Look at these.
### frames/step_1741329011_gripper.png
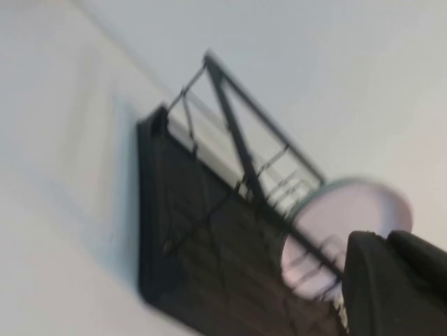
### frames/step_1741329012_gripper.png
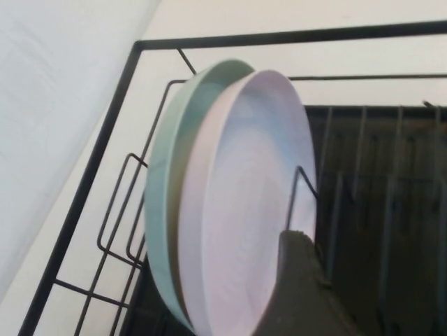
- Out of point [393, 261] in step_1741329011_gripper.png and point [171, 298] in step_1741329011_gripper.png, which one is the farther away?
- Point [171, 298] in step_1741329011_gripper.png
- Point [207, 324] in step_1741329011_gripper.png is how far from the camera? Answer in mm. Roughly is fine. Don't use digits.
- Three hundred sixty millimetres
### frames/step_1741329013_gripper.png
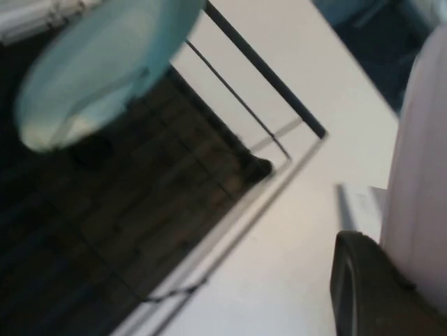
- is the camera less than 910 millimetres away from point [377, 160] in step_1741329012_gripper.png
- Yep
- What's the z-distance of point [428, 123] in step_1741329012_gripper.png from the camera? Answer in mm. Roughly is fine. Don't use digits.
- Three hundred eighty-two millimetres
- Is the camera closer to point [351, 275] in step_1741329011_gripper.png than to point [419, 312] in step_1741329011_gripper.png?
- Nope
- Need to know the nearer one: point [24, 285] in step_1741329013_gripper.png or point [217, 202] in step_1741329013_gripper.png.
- Point [24, 285] in step_1741329013_gripper.png
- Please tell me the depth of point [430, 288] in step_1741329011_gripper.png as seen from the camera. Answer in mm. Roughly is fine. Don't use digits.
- Eighty-five millimetres
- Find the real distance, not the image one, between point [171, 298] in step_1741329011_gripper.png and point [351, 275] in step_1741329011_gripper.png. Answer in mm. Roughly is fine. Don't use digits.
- Two hundred fifty-seven millimetres
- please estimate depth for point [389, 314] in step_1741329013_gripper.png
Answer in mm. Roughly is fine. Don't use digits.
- Seventy-four millimetres
